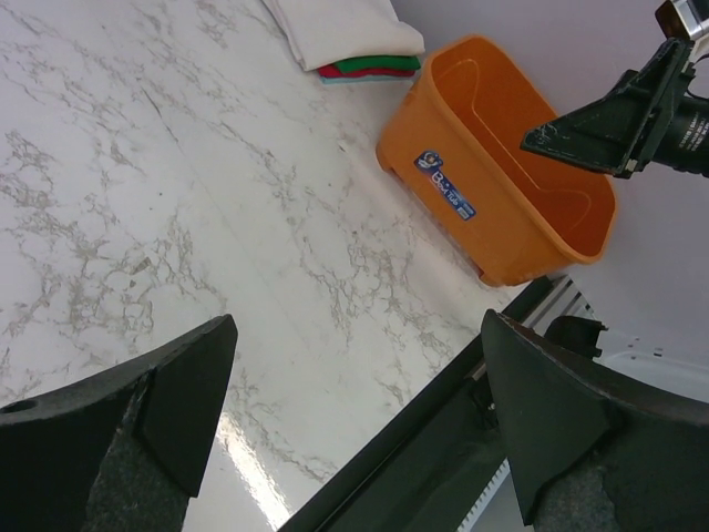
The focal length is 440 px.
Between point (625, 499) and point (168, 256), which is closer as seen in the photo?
point (625, 499)

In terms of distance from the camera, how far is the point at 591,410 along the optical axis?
0.08 metres

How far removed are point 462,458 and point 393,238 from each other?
0.32m

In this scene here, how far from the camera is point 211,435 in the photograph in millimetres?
127

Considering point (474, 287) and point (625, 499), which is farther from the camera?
point (474, 287)

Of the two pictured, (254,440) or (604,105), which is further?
(254,440)

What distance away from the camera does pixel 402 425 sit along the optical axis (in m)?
0.54

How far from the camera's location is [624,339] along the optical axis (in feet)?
1.78

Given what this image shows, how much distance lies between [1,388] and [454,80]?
0.74 m

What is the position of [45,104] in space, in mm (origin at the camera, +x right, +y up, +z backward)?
(-343, 177, -467)

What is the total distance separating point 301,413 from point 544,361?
1.368 ft

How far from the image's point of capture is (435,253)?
697 mm

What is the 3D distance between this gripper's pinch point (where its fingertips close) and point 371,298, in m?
0.45

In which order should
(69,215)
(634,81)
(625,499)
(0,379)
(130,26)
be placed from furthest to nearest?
(130,26) → (69,215) → (0,379) → (634,81) → (625,499)

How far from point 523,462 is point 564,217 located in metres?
0.77

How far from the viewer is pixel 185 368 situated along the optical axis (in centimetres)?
10.7

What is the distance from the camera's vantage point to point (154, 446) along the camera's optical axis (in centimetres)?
9.2

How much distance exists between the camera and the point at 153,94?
0.54 metres

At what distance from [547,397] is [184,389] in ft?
0.28

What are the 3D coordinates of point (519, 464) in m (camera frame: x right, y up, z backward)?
(0.043, -0.053, -0.116)

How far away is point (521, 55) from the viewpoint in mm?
775

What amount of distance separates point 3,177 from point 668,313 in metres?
0.99

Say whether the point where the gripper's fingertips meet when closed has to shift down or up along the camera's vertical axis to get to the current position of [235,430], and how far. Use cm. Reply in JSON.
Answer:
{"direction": "down", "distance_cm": 14.6}

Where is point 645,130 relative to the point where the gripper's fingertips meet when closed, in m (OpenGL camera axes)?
(0.232, 0.130, -0.198)

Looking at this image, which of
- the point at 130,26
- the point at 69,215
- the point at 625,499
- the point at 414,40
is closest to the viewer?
the point at 625,499

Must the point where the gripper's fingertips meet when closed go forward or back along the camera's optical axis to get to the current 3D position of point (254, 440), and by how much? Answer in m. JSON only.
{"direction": "forward", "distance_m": 0.292}

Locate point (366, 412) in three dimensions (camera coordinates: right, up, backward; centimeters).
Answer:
(0.6, -17.4, -52.0)
